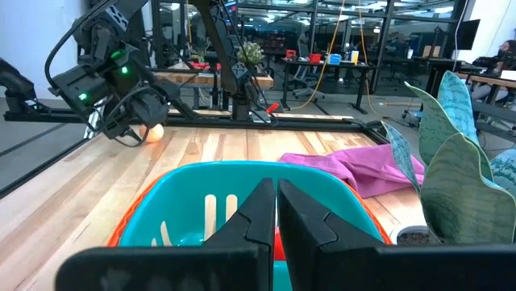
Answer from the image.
Determine the left-right offset of the basket @ column 162, row 221 from the fingertips.
Left: 0.114 m
What advance is still needed to bring the fingertips level with the basket @ column 162, row 221?
Around 0.145 m
